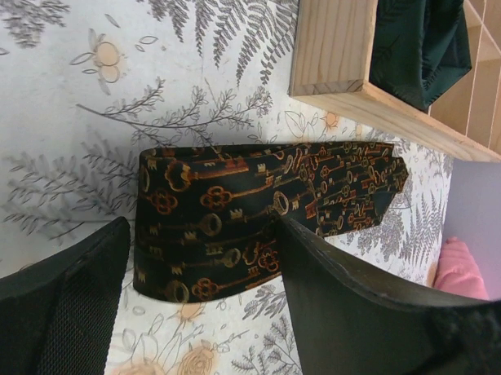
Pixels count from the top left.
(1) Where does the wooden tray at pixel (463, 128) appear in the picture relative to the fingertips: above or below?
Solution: Above.
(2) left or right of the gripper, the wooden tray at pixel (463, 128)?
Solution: right
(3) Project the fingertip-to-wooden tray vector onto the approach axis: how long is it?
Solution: 17.7 cm forward.
